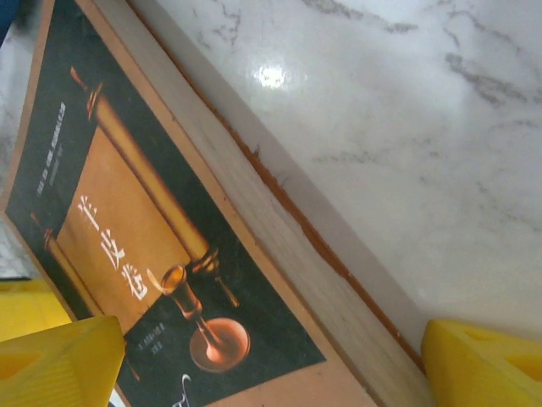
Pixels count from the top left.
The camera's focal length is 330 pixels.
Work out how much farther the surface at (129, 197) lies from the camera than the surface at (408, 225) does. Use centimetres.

3.1 cm

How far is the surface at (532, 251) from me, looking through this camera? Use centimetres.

7.6 cm

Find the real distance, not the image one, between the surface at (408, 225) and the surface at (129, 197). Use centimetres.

9.4 cm

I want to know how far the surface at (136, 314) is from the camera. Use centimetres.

14.0 cm

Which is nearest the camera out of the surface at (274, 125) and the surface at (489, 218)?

the surface at (489, 218)

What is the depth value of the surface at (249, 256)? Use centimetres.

9.4 cm

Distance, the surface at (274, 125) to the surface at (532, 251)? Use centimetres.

7.3 cm

